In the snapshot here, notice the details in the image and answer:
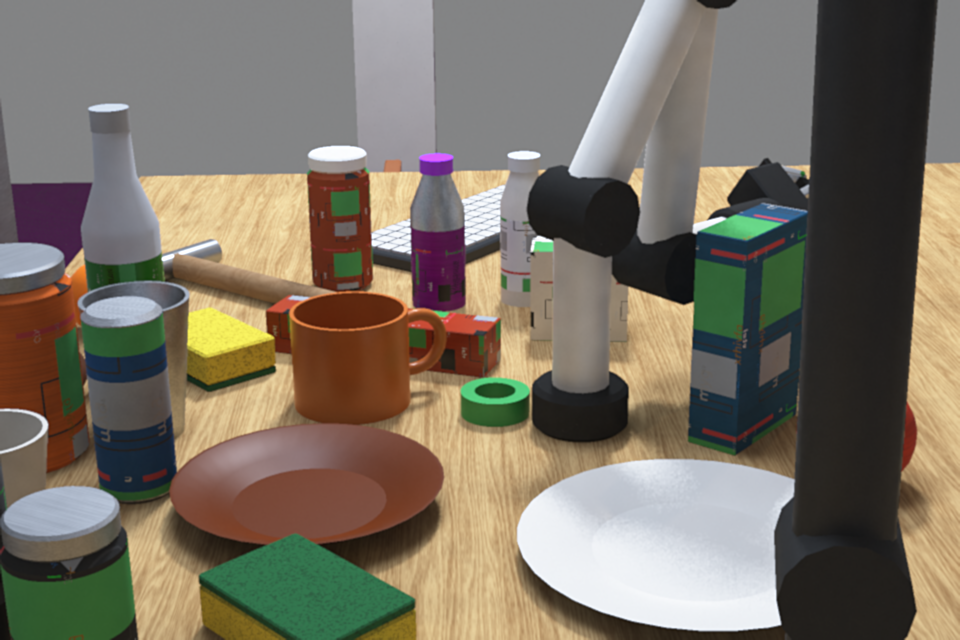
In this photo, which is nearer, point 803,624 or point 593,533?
point 803,624

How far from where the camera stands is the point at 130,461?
946mm

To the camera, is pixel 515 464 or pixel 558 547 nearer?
pixel 558 547

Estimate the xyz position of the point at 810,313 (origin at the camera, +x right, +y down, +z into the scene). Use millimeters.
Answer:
(134, -3, 574)

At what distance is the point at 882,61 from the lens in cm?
52.5

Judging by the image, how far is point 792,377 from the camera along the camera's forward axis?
3.514 feet

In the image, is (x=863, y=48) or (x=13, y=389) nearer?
(x=863, y=48)

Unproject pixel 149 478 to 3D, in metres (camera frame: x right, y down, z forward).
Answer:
(-0.223, 0.107, 0.954)

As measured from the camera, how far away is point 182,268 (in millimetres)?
1404

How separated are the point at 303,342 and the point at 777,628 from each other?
1.422 feet

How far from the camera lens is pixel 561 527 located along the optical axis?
0.902 m

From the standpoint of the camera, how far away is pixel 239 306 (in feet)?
4.414

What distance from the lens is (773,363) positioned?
1.040m

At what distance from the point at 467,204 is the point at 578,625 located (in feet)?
2.863

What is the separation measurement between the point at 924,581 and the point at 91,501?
1.608 ft

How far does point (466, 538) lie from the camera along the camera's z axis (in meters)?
0.911

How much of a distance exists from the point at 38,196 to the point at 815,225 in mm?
5167

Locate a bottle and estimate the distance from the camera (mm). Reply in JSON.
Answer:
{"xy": [438, 239], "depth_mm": 1256}
